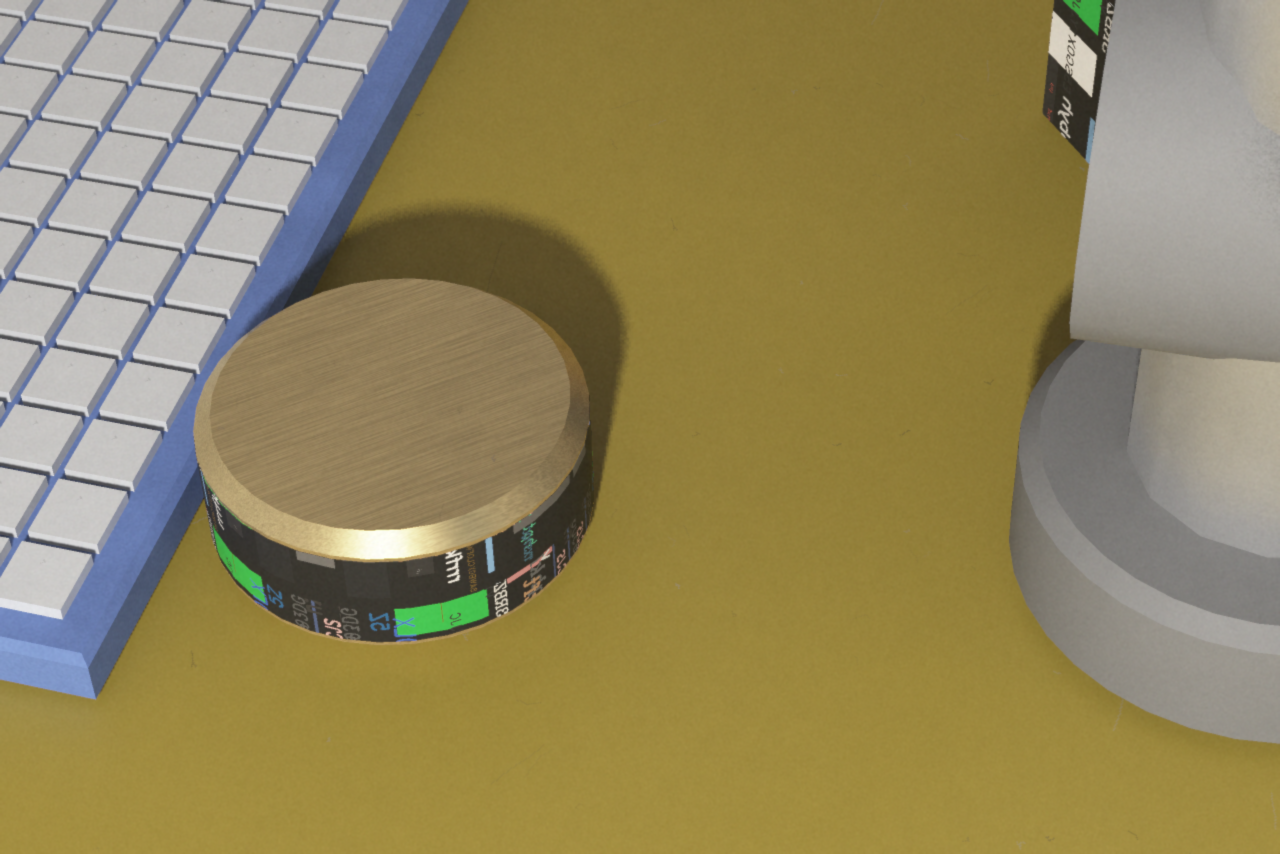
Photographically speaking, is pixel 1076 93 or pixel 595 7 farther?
pixel 595 7

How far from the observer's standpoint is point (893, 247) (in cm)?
66.5

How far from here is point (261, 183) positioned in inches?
26.02

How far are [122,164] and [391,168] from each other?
68mm

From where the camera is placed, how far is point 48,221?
653 millimetres

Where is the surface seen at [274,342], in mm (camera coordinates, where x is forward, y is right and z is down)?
(594, -80, -18)

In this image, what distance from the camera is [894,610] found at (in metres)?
0.582

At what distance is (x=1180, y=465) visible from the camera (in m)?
0.542

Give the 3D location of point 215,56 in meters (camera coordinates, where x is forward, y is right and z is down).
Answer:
(0.697, -0.109, -0.095)

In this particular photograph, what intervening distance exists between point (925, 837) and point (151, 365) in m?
0.209

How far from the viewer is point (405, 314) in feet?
1.968

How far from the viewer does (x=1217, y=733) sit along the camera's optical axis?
0.551 m

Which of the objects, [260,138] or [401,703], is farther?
[260,138]

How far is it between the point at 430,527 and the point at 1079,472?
13.4cm

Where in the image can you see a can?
(396, 460)

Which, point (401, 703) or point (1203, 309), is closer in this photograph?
point (1203, 309)

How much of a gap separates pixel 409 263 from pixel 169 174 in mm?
62

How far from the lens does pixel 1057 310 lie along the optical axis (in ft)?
2.125
